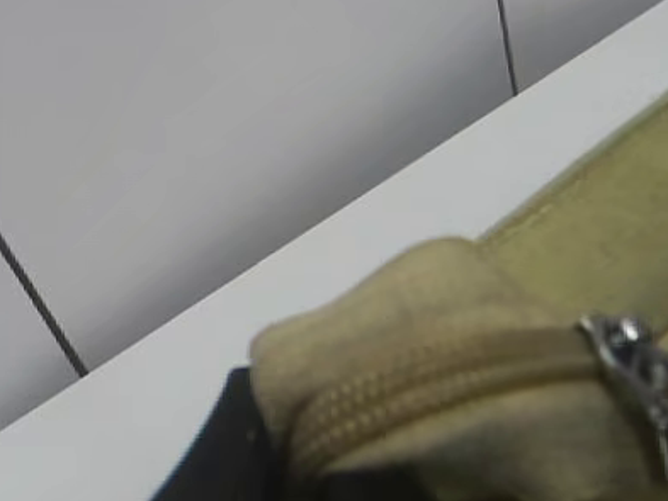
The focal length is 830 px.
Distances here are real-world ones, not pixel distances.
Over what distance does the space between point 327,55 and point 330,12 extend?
0.028 meters

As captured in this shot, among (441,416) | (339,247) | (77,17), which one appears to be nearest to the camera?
(441,416)

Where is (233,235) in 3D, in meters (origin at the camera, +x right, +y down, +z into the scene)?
(-0.069, -0.010, 0.569)

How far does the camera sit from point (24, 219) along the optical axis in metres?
0.475

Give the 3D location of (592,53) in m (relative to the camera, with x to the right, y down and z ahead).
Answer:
(0.195, -0.150, 0.644)

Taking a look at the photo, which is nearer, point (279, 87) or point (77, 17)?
point (77, 17)

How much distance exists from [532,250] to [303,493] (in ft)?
0.301

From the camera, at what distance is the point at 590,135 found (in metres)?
0.562

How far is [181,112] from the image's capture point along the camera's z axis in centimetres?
50.6

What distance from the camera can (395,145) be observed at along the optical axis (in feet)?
2.042

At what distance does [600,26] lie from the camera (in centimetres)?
70.1

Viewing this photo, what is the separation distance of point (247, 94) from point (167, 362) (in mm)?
177

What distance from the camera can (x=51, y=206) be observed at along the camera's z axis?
481mm

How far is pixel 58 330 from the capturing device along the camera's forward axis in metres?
0.519

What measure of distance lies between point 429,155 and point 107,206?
8.87 inches

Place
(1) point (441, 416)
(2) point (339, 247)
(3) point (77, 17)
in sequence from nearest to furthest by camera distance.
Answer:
(1) point (441, 416) < (3) point (77, 17) < (2) point (339, 247)

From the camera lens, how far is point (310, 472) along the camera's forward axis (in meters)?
0.091

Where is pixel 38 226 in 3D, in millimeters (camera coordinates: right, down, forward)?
(-174, -14, 482)

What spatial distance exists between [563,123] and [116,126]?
0.302 metres

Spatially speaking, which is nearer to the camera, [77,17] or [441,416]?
[441,416]

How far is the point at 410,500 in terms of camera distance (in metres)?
0.086

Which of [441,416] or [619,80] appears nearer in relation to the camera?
[441,416]

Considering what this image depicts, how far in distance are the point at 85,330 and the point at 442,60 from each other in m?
0.318
